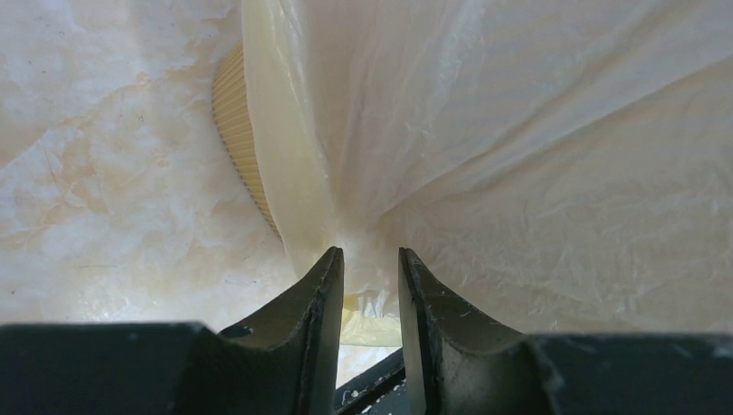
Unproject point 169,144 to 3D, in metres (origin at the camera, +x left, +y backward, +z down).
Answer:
(0.127, -0.252, -0.041)

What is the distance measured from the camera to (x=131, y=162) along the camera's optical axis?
23.8cm

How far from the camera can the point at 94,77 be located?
8.85 inches

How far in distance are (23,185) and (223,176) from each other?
10.7 centimetres

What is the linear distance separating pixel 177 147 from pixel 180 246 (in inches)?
2.55

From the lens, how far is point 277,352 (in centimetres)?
5.2

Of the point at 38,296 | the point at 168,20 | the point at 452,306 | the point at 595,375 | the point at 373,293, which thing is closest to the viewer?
the point at 595,375

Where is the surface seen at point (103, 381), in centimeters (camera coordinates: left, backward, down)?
(2.1, -3.1, 1.4)

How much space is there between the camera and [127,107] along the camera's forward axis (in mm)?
236

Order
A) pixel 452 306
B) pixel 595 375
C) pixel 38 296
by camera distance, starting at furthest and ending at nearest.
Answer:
1. pixel 38 296
2. pixel 452 306
3. pixel 595 375

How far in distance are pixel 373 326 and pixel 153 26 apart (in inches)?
8.88

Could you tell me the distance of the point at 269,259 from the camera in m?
0.299

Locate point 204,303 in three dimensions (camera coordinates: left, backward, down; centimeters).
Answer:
(11.1, -26.9, 6.6)

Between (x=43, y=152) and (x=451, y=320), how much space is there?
0.789 ft

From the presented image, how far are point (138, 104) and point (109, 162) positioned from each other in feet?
0.129

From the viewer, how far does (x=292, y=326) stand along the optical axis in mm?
75

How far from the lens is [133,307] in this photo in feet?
0.796

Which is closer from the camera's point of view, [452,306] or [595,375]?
[595,375]

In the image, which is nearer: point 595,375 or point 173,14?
point 595,375

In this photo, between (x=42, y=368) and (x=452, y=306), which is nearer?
(x=42, y=368)

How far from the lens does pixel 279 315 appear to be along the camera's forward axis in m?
0.082

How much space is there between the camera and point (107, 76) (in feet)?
0.750

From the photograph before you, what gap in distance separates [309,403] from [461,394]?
0.105 ft
